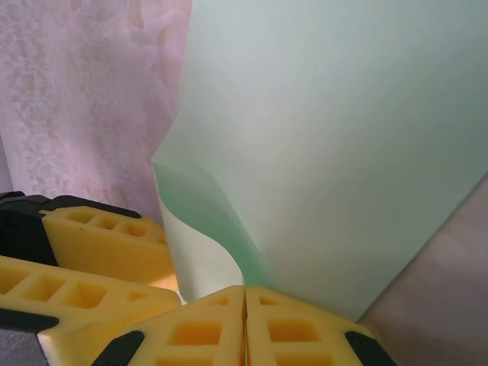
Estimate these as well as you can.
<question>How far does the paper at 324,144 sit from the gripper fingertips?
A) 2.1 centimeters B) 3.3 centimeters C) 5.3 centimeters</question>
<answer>C</answer>
